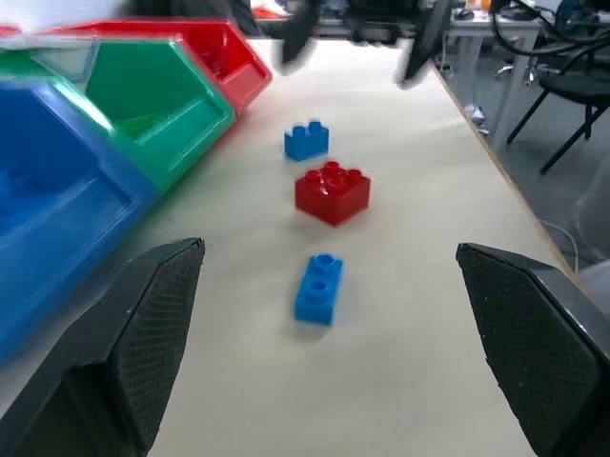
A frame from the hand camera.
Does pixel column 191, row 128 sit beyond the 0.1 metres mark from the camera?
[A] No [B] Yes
B
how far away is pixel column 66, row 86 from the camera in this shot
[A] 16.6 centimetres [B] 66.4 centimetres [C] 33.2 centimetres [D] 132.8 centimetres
A
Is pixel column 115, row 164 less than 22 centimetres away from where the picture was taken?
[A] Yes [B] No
A
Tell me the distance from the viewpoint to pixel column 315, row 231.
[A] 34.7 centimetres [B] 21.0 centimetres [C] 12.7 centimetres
B
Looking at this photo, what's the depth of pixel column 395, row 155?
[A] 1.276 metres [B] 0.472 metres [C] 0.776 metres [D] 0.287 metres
D
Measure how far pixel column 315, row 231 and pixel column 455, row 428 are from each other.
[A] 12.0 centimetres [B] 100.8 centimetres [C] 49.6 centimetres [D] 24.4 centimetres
A
